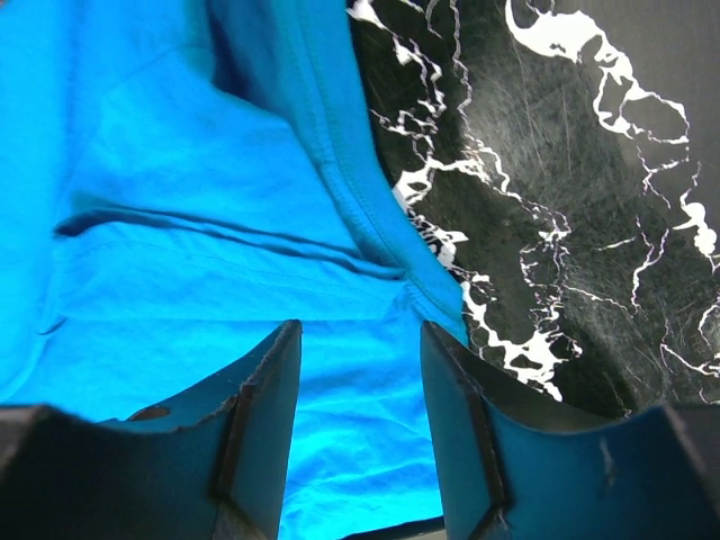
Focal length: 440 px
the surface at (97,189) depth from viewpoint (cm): 20
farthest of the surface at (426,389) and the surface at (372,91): surface at (372,91)
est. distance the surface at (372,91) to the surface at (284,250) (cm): 8
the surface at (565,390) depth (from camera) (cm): 25
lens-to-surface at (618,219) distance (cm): 19
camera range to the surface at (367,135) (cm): 18
